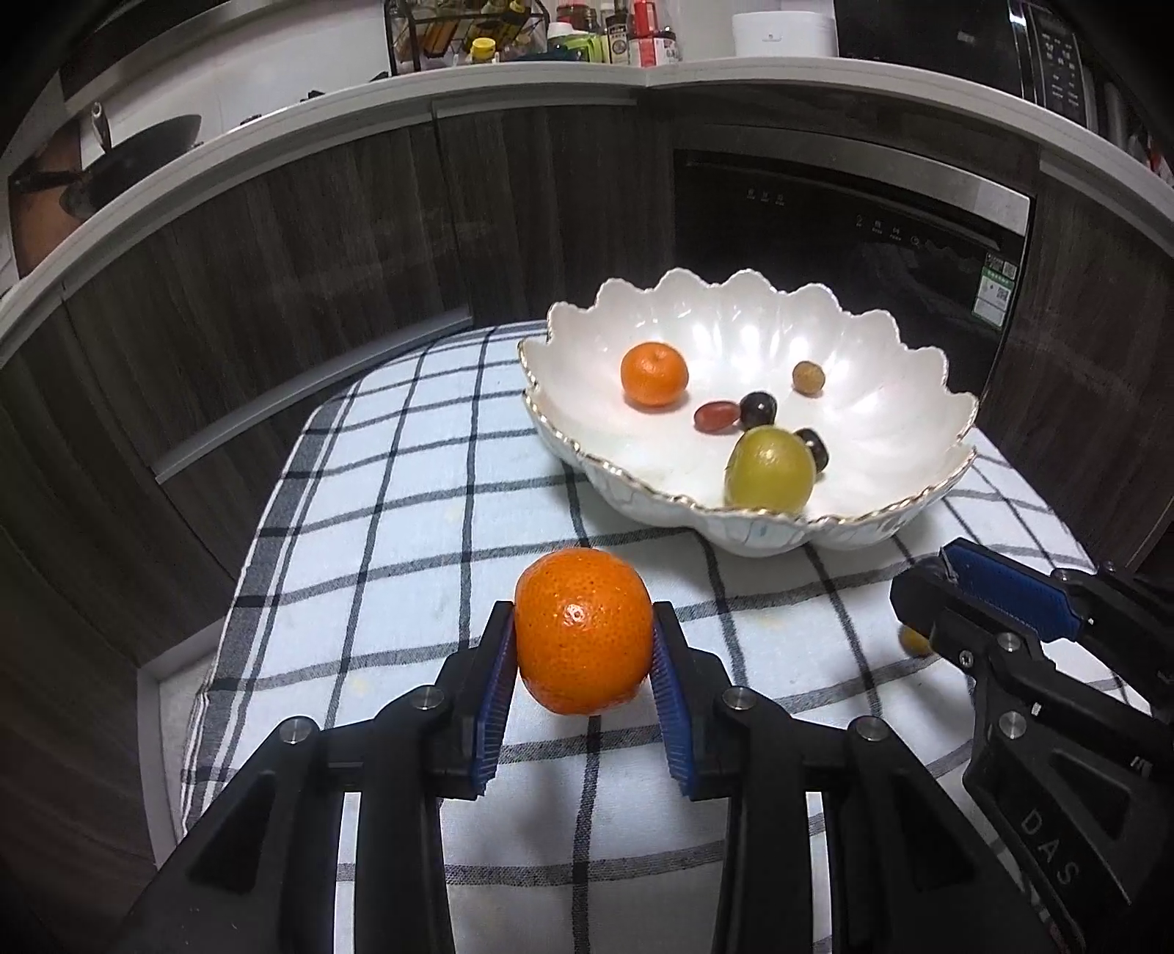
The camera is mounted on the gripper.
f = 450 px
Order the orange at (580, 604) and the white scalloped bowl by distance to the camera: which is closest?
The orange
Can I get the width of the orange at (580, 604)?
0.033 m
